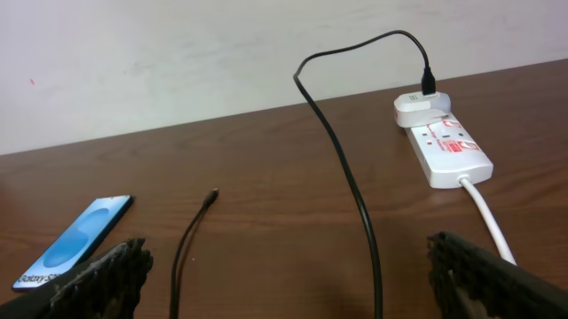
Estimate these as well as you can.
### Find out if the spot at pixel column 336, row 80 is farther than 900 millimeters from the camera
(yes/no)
No

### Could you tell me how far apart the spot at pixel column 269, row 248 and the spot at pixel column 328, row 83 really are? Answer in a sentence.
A straight line from the spot at pixel column 269, row 248 to the spot at pixel column 328, row 83 would be 387 millimeters long.

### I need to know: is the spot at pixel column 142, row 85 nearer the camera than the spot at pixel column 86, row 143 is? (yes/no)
Yes

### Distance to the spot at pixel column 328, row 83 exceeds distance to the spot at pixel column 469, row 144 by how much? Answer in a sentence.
Along the viewing axis, the spot at pixel column 328, row 83 lies beyond the spot at pixel column 469, row 144 by 252 millimeters.

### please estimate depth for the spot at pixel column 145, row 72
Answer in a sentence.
The picture puts the spot at pixel column 145, row 72 at a depth of 612 millimeters.

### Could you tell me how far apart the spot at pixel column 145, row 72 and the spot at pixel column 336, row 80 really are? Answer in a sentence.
The spot at pixel column 145, row 72 and the spot at pixel column 336, row 80 are 403 millimeters apart.

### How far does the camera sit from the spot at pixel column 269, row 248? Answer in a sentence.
Measured from the camera, the spot at pixel column 269, row 248 is 310 millimeters away.

